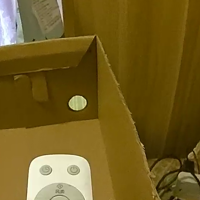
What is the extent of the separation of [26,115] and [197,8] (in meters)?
0.508

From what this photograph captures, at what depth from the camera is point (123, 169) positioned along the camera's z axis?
0.229 m

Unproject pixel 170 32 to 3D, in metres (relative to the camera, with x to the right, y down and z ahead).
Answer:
(0.178, -0.173, 0.671)

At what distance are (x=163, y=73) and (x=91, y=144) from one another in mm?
439

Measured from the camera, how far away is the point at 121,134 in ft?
0.735

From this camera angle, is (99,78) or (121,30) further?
(121,30)

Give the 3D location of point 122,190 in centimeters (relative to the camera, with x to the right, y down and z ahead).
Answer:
(2.1, 7.9, 23.6)

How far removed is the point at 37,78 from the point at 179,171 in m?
0.465

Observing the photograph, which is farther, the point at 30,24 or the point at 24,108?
the point at 30,24

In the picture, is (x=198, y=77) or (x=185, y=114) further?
(x=185, y=114)

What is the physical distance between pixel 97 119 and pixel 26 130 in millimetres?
103

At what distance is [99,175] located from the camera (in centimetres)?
31.7

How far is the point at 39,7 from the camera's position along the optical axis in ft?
1.383

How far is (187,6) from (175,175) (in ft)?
1.372

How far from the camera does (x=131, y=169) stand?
0.195m

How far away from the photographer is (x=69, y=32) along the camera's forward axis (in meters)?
0.617

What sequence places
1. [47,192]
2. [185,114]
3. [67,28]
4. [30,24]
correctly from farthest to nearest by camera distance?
[185,114]
[67,28]
[30,24]
[47,192]

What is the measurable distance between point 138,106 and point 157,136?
14.2 cm

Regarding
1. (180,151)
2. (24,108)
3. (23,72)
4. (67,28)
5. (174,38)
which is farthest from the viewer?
(180,151)

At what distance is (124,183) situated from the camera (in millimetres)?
227

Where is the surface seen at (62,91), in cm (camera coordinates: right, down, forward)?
(-5.0, -1.1, 36.5)

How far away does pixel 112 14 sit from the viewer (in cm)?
62.1

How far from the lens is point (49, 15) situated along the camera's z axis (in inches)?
17.73
